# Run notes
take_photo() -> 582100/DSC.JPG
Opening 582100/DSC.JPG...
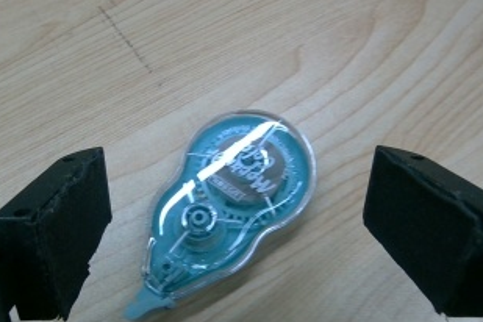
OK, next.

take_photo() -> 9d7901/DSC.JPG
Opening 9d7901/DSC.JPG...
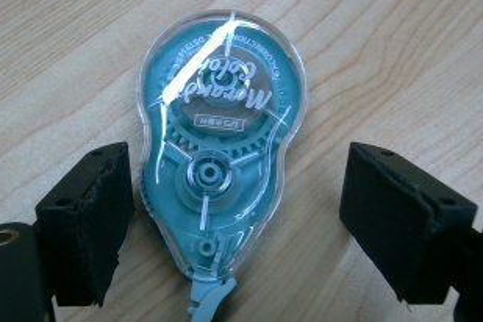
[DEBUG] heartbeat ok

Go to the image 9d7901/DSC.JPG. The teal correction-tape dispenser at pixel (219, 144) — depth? approx. 9.5 cm
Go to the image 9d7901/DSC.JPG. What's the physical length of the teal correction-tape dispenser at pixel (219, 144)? approx. 8.0 cm
